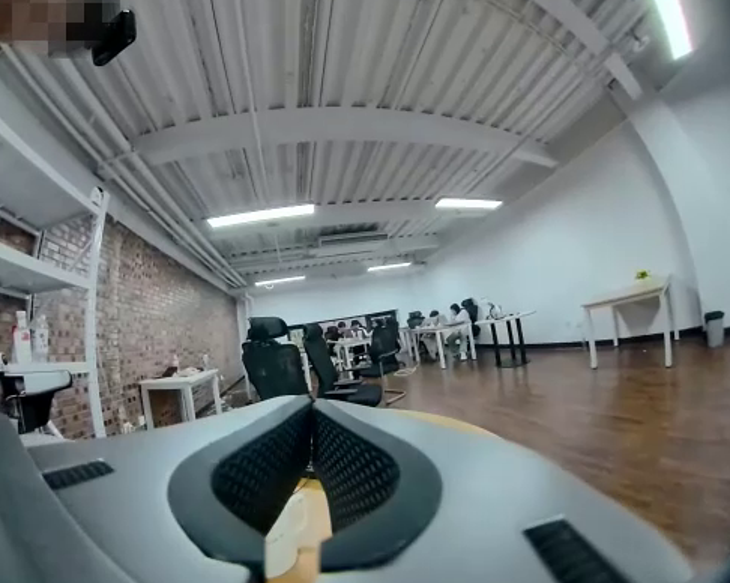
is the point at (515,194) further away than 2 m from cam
Yes.
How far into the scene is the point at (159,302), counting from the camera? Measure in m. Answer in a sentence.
The scene depth at the point at (159,302) is 1.97 m.
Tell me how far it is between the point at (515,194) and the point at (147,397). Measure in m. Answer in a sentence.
The vector from the point at (515,194) to the point at (147,397) has a length of 5.54 m.
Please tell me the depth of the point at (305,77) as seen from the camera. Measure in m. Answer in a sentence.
Seen from the camera, the point at (305,77) lies at a depth of 1.31 m.
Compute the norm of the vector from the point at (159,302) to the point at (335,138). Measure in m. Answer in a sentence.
As the crow flies, the point at (159,302) to the point at (335,138) is 2.60 m.
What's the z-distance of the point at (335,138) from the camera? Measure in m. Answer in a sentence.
The estimated depth of the point at (335,138) from the camera is 1.69 m.
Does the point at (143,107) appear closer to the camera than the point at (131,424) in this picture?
Yes.
